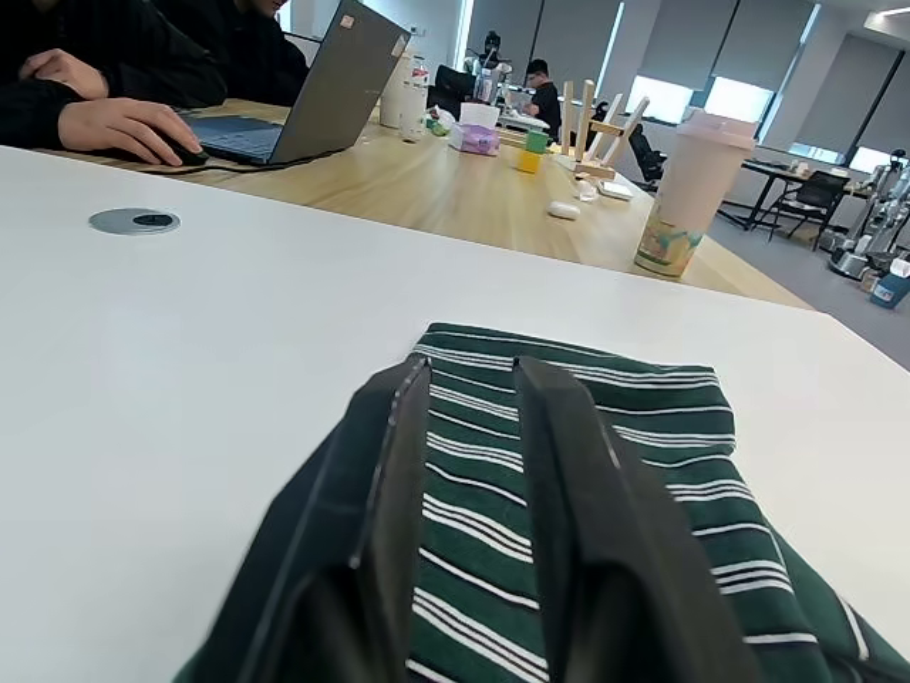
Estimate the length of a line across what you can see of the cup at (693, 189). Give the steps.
True size: about 6.9 cm
Edge pixels: (661, 179), (723, 200)
Size in pixels = sqrt((723 - 661)^2 + (200 - 179)^2) = 65 px
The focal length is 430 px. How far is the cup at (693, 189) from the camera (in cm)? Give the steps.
Depth = focal length * true size / size in pixels = 430 * 6.9 / 65 = 45.6 cm
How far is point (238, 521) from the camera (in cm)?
15.0
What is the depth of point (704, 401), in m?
0.26
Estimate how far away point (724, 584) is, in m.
0.16
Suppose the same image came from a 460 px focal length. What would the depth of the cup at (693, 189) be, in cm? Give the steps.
Depth = focal length * true size / size in pixels = 460 * 6.9 / 65 = 48.8 cm
